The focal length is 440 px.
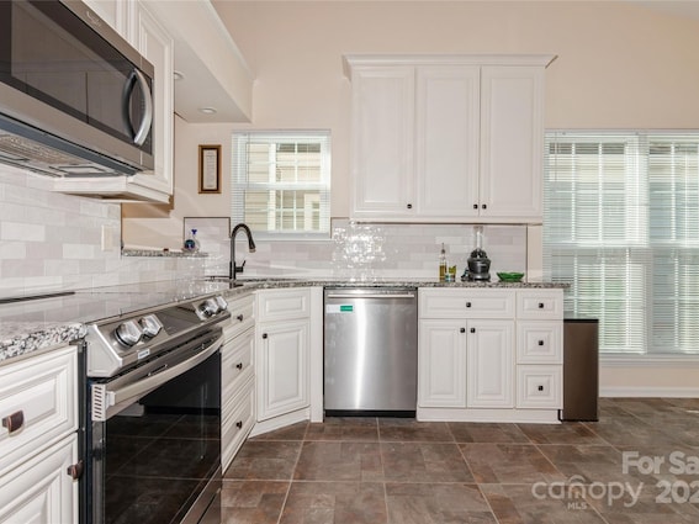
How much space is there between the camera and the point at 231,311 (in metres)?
2.14

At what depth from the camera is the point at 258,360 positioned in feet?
8.48

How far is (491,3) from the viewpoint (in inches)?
138

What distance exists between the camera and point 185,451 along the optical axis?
4.77 feet

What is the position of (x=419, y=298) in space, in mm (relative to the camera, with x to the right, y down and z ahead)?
(464, 244, 2871)

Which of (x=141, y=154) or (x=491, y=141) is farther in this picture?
(x=491, y=141)

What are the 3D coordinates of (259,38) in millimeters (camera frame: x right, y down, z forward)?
(-729, -1809, 3543)

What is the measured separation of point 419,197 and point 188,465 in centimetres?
230

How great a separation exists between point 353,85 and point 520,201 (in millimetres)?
1471

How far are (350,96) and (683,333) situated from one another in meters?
3.32

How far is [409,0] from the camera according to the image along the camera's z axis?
3.50 metres

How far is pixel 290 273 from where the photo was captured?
3.52m

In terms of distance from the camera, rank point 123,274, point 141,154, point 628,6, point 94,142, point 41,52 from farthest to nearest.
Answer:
point 628,6 > point 123,274 > point 141,154 > point 94,142 > point 41,52

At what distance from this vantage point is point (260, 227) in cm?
356

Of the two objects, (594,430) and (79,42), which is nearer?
(79,42)

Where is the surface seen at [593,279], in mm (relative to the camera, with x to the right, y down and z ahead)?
(1994, 141, 3533)

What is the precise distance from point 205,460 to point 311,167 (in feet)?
8.15

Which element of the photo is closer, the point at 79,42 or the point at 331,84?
the point at 79,42

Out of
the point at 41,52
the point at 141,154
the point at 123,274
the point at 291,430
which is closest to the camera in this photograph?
the point at 41,52

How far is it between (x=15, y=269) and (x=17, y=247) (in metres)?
0.08

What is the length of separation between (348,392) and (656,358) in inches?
101

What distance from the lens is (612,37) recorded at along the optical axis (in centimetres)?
349

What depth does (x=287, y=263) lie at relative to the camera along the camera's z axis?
11.5ft
